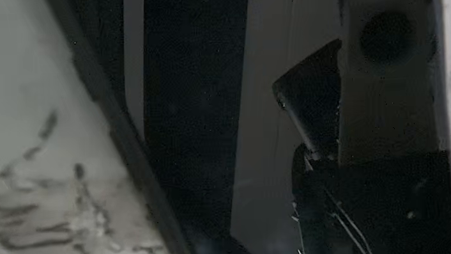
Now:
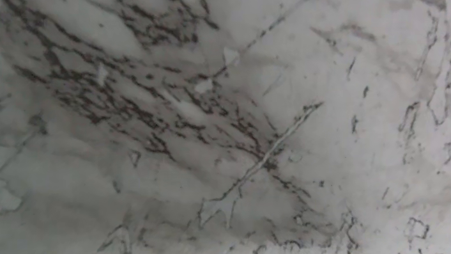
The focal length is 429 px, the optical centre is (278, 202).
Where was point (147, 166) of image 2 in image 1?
out of view
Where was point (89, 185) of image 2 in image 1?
out of view
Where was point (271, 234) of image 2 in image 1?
out of view
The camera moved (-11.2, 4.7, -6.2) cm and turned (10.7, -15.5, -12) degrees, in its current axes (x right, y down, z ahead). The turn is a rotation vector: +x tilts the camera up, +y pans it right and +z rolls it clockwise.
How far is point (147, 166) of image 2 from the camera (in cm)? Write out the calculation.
Same point in image 1: out of view, so can't triangulate
Depth ≈ 11.1 cm
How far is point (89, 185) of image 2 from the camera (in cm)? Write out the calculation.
Same point in image 1: out of view, so can't triangulate
Depth ≈ 10.8 cm
